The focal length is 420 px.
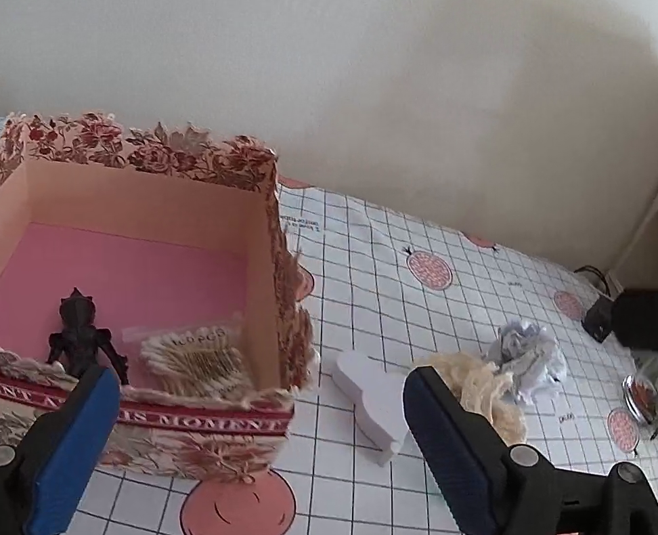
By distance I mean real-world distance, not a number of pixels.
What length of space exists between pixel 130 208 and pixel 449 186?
1.535 feet

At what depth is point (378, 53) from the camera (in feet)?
1.66

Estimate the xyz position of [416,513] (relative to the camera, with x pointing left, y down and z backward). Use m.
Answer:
(-0.068, 0.170, -0.252)

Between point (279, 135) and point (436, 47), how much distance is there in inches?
10.12

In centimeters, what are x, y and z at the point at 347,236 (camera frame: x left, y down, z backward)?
(-2.2, -3.7, -48.9)

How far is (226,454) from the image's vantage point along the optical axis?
19.5cm

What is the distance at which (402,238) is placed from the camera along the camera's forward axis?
52.7 centimetres

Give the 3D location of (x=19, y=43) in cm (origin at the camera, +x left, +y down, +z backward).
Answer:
(46.8, -35.8, -44.6)

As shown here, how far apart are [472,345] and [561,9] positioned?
0.49m

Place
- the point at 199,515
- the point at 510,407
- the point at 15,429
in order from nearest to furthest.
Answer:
1. the point at 15,429
2. the point at 199,515
3. the point at 510,407

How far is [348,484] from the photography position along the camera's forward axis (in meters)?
0.26

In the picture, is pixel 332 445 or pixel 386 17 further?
pixel 386 17

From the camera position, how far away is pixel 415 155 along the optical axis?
0.59m

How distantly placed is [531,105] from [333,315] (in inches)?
17.58

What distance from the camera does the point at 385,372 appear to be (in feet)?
1.14

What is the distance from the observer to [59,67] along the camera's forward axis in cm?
48.2

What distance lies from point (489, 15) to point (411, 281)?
0.38 metres

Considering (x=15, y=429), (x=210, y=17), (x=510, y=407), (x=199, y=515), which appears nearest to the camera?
(x=15, y=429)

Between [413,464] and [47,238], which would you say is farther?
[47,238]

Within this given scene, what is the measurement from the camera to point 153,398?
155 millimetres

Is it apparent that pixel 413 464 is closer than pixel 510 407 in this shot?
Yes

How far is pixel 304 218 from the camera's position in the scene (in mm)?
489

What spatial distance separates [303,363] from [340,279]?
242 mm
